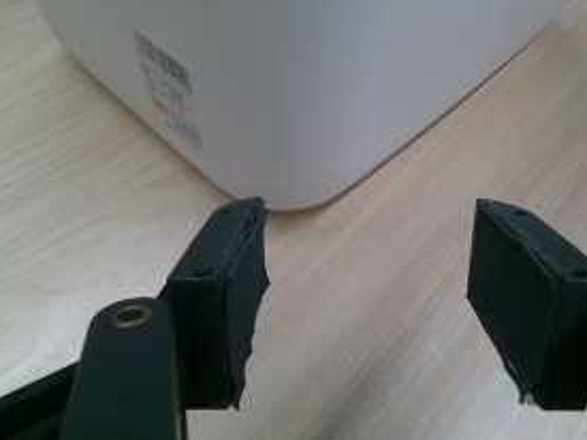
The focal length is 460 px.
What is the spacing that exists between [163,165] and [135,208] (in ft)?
0.072

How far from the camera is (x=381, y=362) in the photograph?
0.147m

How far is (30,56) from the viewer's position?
22.4 centimetres

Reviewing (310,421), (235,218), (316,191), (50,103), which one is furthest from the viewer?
(50,103)

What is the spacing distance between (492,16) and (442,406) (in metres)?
0.144

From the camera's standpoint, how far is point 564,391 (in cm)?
7.2

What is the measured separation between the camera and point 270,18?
0.344 ft

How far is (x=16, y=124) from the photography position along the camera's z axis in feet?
0.656

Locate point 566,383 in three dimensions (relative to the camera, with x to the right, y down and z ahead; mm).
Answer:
(44, 26, 71)

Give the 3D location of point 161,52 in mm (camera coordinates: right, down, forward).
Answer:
(-35, -44, 124)

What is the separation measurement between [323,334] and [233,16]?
0.324 feet

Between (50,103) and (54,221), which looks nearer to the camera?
(54,221)

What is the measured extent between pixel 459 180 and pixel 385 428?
104mm

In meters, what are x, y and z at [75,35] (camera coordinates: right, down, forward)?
(-0.083, -0.071, 0.183)

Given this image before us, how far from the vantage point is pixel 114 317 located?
0.069 meters

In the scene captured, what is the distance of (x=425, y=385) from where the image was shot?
143 mm

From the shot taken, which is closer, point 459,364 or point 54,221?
point 459,364

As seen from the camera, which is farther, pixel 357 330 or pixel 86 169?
pixel 86 169

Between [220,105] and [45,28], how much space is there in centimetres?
15.8

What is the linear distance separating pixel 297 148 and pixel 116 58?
7.4cm

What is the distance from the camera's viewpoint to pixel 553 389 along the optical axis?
0.072 m

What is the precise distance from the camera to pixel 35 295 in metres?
0.158

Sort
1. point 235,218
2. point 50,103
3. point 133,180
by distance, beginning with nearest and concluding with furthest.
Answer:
point 235,218 → point 133,180 → point 50,103
